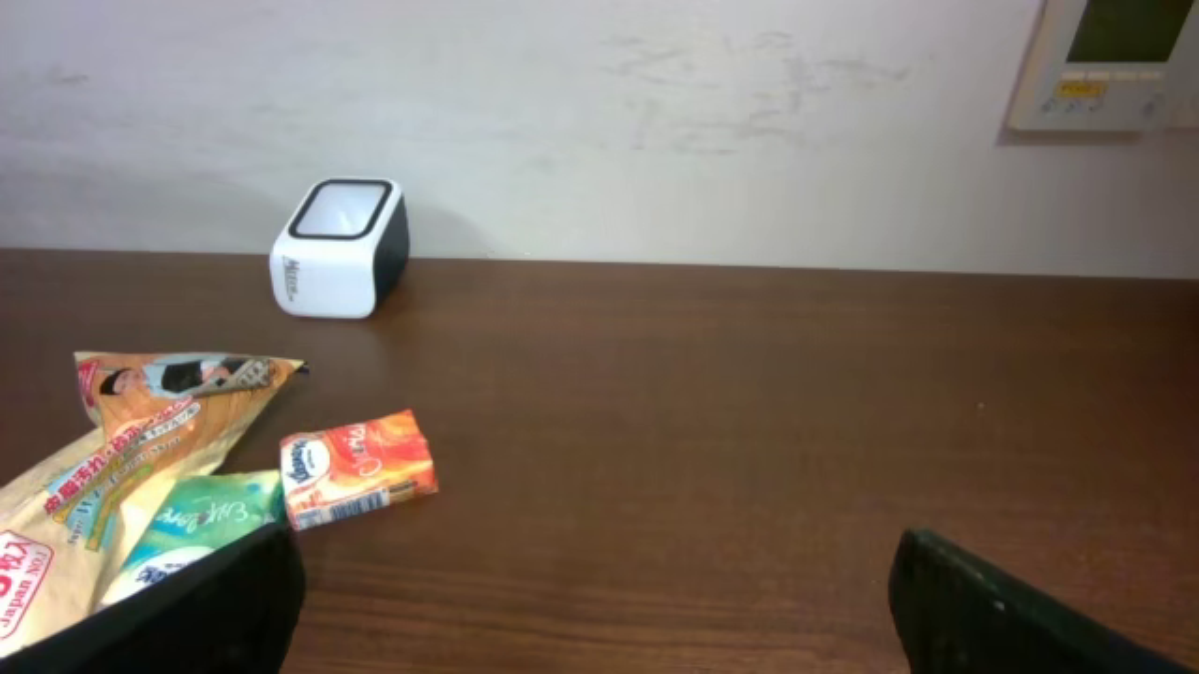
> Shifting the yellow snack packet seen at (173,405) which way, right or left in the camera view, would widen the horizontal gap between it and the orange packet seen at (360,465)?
left
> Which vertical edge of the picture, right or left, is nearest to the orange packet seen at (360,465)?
left
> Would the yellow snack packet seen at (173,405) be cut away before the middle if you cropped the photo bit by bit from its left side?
yes
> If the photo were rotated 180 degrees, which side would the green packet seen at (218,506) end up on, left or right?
right
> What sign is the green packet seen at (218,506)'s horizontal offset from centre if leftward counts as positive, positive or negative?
positive
